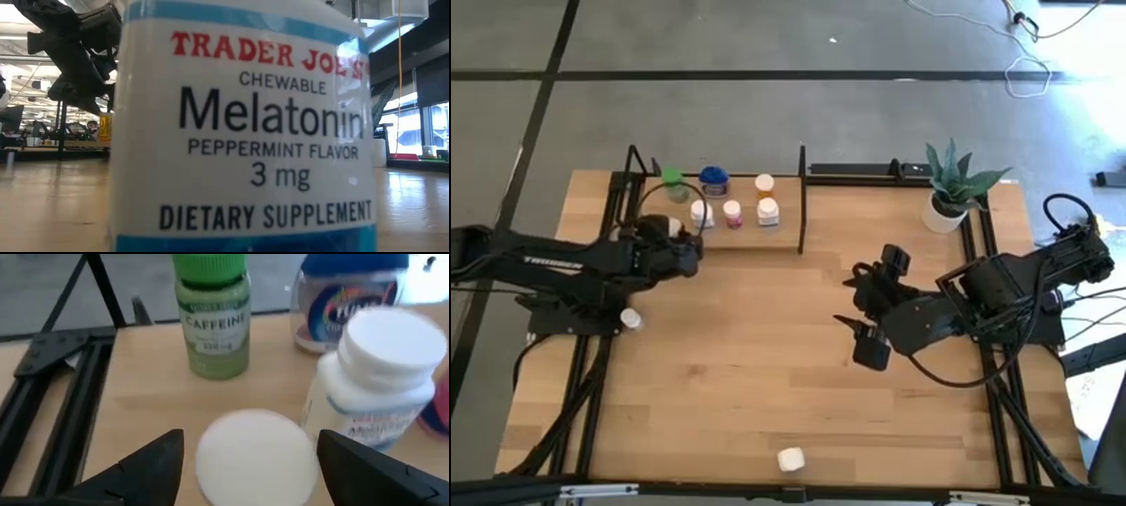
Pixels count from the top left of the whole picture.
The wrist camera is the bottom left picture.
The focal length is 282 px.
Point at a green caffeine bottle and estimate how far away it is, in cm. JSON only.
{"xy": [212, 303], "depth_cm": 15.9}
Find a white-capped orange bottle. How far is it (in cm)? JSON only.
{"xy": [256, 466], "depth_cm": 10.1}
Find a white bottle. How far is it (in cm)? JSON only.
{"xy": [378, 377], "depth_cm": 11.2}
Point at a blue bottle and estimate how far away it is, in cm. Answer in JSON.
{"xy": [350, 291], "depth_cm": 18.0}
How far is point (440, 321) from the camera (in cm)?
24.6
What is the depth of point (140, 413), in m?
0.198
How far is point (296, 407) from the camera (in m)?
0.194
